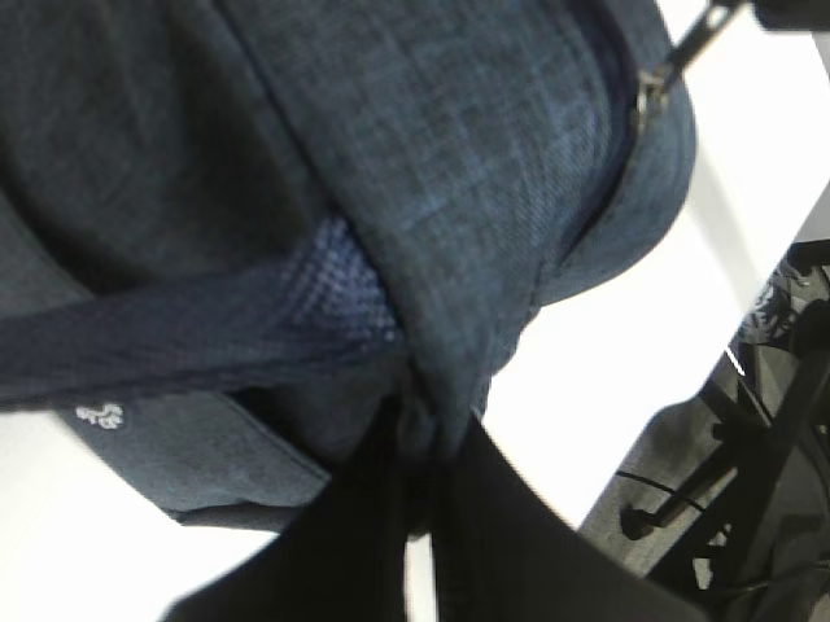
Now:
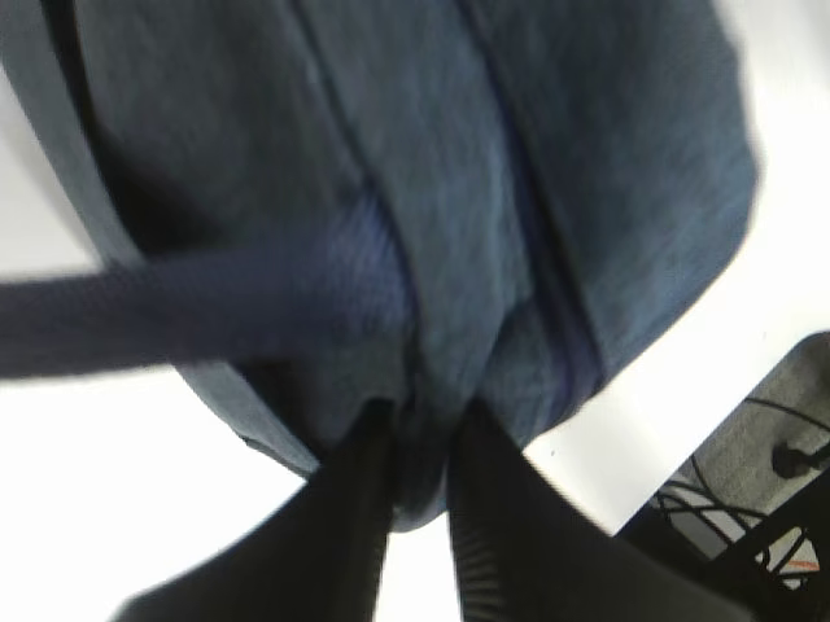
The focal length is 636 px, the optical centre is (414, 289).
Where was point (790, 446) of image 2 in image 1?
[634, 507]
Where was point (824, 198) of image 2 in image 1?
[660, 280]
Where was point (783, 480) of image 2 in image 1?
[632, 541]
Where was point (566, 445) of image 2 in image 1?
hidden
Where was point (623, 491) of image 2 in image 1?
hidden
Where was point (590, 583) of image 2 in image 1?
on the gripper
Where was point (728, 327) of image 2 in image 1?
[596, 404]
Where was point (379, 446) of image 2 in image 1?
on the gripper
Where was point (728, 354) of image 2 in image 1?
[598, 431]
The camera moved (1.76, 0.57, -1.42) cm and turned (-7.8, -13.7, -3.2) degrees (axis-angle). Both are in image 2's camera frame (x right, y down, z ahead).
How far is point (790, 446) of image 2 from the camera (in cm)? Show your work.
Same point in image 1: (634, 507)
Lens distortion: small
Corrected for the turn = (634, 507) rotated by (7.8, 13.7, 3.2) degrees = (798, 450)
Disparity in x = 798 - 790 = 8 px, too small to triangulate
Depth by eye ≈ 143.8 cm
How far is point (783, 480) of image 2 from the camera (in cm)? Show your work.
Same point in image 1: (632, 541)
Lens distortion: small
Corrected for the turn = (632, 541) rotated by (7.8, 13.7, 3.2) degrees = (791, 485)
Disparity in x = 791 - 783 = 8 px, too small to triangulate
Depth by eye ≈ 144.0 cm
